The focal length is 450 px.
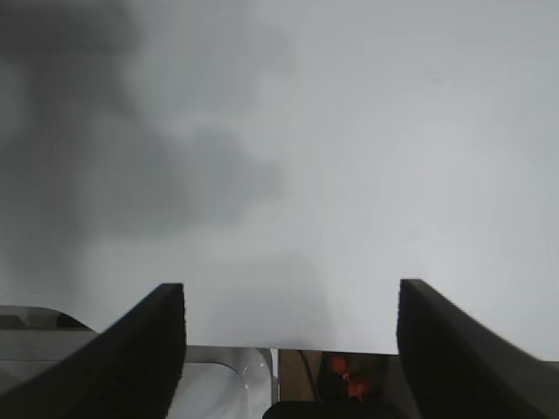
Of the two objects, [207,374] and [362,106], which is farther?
[207,374]

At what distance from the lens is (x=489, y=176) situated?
28.0 centimetres

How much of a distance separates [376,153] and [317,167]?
0.038m

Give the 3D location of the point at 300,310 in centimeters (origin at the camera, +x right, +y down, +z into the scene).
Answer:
(1.1, 7.2, 29.0)

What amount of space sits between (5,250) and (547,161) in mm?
342

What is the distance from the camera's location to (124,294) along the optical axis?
0.289 metres

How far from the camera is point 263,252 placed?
0.937 feet

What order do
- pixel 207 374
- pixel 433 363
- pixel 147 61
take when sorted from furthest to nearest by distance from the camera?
pixel 207 374 > pixel 147 61 > pixel 433 363

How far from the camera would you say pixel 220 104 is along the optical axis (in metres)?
0.274

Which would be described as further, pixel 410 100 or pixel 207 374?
pixel 207 374

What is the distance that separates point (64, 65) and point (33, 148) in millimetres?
54

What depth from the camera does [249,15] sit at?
26.8 centimetres

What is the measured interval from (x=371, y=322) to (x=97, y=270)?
17.9 cm

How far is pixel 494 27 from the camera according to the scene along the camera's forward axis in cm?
27.0

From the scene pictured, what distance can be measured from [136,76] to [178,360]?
205 mm

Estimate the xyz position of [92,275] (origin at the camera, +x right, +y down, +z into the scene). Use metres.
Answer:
(-0.121, 0.048, 0.287)

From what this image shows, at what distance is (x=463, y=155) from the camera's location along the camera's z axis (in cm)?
27.9

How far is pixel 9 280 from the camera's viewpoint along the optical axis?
0.942 feet

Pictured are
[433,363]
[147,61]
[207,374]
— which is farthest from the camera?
[207,374]

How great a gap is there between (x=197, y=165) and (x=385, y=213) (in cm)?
12.2

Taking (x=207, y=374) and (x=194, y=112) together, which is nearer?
(x=194, y=112)

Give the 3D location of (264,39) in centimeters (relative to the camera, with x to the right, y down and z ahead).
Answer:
(-1.1, -9.6, 26.9)

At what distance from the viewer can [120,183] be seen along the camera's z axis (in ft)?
0.920
